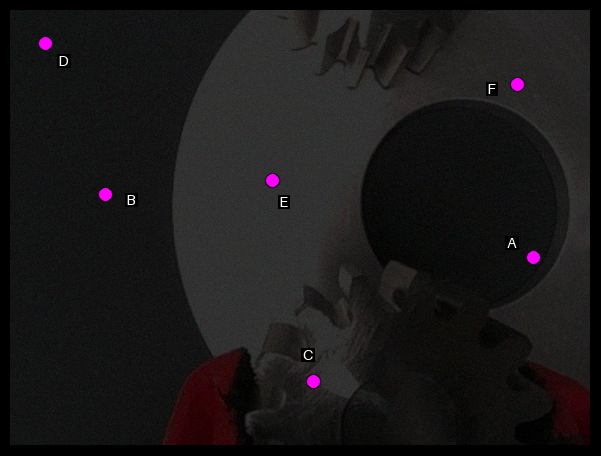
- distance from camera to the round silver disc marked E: 136 millimetres
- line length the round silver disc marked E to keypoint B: 38 millimetres
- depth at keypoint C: 81 millimetres
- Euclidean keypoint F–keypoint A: 41 millimetres
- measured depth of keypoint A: 143 millimetres
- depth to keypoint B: 139 millimetres
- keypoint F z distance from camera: 140 millimetres
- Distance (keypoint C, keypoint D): 106 millimetres
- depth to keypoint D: 141 millimetres
